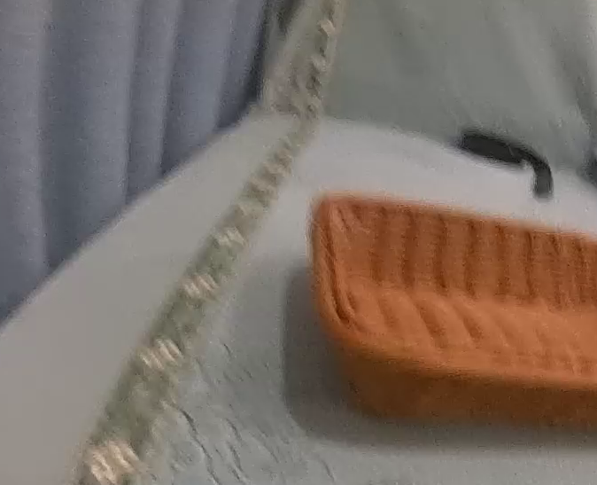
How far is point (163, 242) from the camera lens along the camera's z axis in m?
0.360

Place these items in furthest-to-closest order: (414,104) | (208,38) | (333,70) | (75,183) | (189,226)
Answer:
1. (333,70)
2. (208,38)
3. (414,104)
4. (75,183)
5. (189,226)

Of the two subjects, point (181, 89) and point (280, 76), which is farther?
point (280, 76)

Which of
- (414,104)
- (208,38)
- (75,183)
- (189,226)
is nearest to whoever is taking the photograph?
(189,226)

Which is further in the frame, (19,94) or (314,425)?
(19,94)

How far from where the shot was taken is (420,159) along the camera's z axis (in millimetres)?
531

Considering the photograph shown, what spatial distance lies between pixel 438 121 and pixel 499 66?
0.477 m

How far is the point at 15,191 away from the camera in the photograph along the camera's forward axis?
1.375ft

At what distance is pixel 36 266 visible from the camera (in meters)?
0.454

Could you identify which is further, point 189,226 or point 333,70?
point 333,70

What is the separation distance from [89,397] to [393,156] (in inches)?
15.04

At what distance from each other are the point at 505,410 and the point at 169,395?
0.490 ft

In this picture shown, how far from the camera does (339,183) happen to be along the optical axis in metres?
0.447

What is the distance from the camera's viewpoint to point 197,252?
0.344 m

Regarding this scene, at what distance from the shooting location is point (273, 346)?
264mm

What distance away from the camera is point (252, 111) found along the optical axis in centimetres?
65.7

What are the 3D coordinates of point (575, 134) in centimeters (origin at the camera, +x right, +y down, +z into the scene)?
(40.1, -18.3, 74.1)

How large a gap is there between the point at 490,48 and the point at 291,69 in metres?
0.418

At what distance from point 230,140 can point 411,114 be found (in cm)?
26.0

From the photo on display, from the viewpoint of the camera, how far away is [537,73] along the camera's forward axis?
3.382ft

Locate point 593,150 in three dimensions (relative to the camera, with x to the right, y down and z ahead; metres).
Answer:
(0.398, -0.149, 0.681)

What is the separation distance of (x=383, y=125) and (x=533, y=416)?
0.471 metres

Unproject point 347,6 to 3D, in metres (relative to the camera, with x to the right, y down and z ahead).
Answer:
(0.075, -0.490, 1.052)
